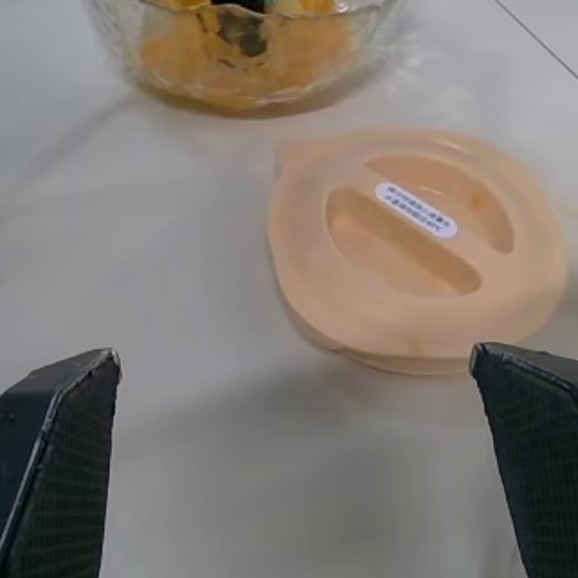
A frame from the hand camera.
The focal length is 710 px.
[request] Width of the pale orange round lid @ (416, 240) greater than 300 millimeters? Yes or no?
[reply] No.
